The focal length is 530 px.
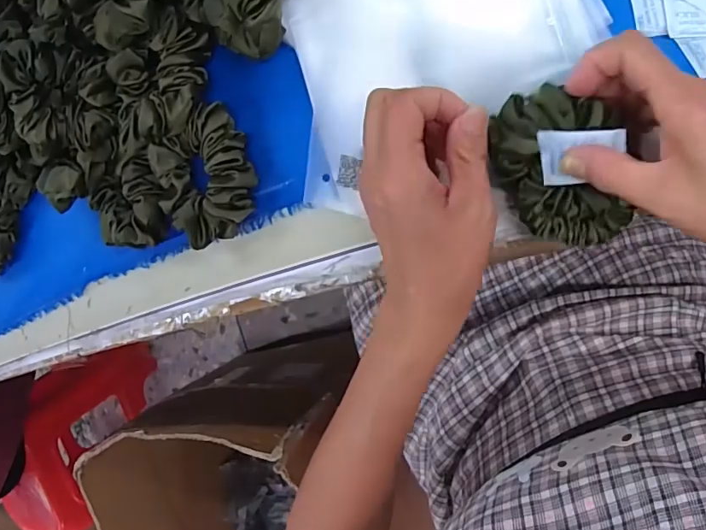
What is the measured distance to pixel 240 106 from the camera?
1.224ft

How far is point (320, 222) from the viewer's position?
1.292ft

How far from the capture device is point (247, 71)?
36.7 cm

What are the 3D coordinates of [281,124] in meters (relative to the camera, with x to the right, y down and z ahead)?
(-0.055, -0.098, 0.366)

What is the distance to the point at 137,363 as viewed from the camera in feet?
3.97

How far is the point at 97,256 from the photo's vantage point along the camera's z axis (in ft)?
1.39

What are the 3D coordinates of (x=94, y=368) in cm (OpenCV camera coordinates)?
(-61.2, 22.0, 108.6)

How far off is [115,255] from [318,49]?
0.24m

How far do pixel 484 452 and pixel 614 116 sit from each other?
0.940 ft

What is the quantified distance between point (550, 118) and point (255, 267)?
0.24 metres

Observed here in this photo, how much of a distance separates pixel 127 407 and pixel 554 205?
4.061 feet

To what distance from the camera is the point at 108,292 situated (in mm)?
443

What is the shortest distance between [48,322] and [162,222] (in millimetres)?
207

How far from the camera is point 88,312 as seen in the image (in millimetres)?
453

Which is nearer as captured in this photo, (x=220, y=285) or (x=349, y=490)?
(x=349, y=490)

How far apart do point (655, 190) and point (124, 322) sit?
1.388 ft

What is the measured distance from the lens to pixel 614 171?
0.23 meters

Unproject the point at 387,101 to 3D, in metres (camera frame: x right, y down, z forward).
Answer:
(0.015, -0.085, 0.266)

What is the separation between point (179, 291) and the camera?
408 mm
